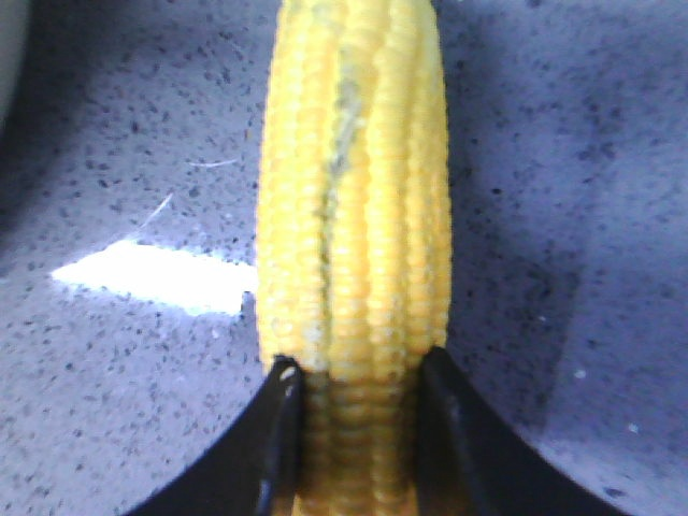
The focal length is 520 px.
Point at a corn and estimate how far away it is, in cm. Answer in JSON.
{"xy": [355, 194], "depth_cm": 10.6}
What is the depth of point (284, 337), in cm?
10.9
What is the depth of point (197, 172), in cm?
16.4
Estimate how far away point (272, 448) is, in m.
0.077
